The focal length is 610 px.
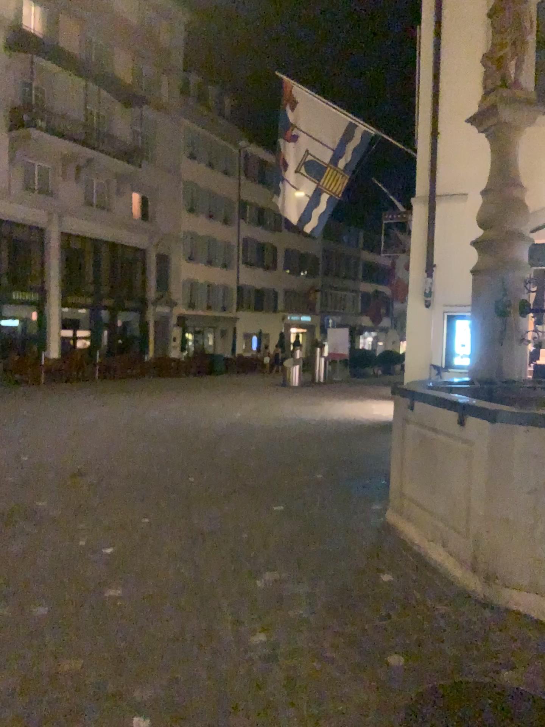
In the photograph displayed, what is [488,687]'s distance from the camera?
8.85ft

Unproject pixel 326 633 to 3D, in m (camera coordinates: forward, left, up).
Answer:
(3.19, -0.29, -1.45)

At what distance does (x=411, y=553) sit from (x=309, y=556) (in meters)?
0.70

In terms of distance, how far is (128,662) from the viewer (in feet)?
9.58

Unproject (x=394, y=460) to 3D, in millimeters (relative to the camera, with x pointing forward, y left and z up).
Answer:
(4816, -973, -825)

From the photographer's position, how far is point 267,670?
2891mm

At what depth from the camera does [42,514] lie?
4.79 m

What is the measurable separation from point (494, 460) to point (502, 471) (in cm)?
8

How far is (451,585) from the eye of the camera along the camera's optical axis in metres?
3.69

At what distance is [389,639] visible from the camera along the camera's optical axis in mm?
3121

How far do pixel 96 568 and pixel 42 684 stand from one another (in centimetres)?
130

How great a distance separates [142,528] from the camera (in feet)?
15.2

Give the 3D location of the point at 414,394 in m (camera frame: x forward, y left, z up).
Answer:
(4.55, -1.07, -0.29)

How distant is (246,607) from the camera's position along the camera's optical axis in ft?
11.4

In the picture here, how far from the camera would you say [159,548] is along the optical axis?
4305mm
